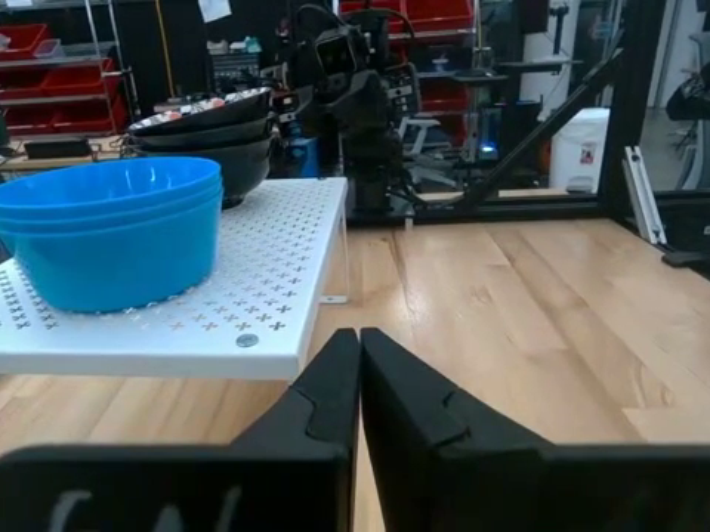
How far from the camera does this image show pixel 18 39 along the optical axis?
238.6 cm

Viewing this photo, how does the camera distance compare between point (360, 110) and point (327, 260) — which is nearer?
point (327, 260)

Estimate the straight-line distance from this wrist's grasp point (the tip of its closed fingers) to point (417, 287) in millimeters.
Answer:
455

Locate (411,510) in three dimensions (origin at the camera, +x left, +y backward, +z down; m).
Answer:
(-0.008, -0.069, 0.035)

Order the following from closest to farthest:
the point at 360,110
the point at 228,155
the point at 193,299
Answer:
1. the point at 193,299
2. the point at 228,155
3. the point at 360,110

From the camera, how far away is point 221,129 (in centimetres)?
34.1

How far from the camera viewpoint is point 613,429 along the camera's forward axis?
1.132 ft

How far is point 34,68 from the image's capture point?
238.7 cm

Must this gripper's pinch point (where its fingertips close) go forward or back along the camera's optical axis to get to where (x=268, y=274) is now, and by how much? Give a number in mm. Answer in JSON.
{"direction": "forward", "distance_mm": 159}

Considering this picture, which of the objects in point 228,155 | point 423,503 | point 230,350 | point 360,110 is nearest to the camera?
point 423,503

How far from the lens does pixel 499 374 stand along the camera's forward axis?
40.5 centimetres

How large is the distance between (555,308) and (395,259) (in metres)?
0.207

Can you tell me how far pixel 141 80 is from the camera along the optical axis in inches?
98.66

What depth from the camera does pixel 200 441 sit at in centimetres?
35.3

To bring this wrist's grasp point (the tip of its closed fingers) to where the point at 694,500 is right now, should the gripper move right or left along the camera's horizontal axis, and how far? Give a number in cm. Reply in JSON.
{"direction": "right", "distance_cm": 2.5}

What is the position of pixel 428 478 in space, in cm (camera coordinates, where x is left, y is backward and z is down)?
(-0.9, -6.2, 2.7)

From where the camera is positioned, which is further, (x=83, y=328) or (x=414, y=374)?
(x=83, y=328)

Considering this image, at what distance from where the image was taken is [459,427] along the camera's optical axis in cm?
6.4

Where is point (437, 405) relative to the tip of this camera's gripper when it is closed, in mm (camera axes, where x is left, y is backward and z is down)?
(-10, 40, 0)

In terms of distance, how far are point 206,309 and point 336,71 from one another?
43.4cm

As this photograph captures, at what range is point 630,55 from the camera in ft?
2.224

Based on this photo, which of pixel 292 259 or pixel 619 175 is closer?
pixel 292 259

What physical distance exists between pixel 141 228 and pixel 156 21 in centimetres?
266.4

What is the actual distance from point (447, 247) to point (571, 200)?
0.271m

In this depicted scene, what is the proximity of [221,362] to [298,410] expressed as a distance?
14.0 cm

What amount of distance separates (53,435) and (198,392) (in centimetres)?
11.4

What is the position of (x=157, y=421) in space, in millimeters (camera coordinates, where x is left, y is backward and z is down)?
(159, -370, 125)
